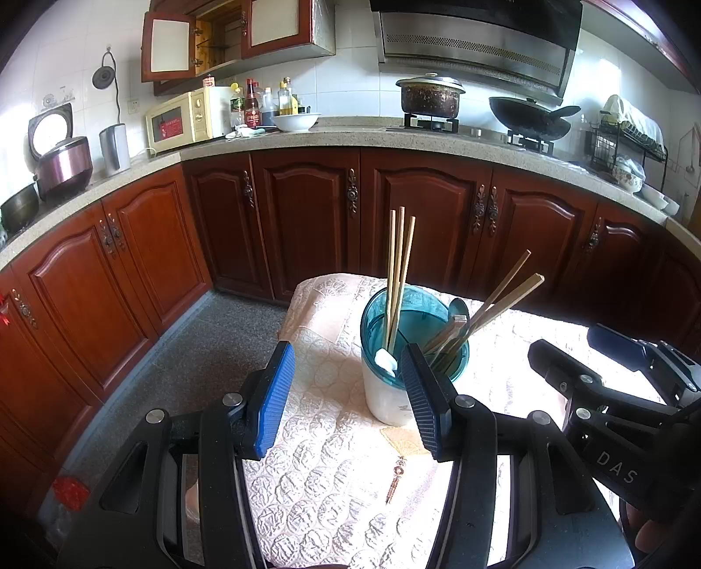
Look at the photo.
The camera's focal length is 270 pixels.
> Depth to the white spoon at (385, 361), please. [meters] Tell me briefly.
The estimated depth of the white spoon at (385, 361) from the camera is 0.269 m.
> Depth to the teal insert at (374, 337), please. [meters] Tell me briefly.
The estimated depth of the teal insert at (374, 337) from the camera is 0.296 m.
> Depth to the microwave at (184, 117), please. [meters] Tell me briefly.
The estimated depth of the microwave at (184, 117) from the camera is 0.965 m.
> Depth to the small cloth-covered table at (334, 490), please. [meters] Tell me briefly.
The estimated depth of the small cloth-covered table at (334, 490) from the camera is 0.238 m.
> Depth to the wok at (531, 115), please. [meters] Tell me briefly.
The estimated depth of the wok at (531, 115) from the camera is 0.601 m.
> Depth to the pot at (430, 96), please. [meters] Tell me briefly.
The estimated depth of the pot at (430, 96) from the camera is 0.702 m.
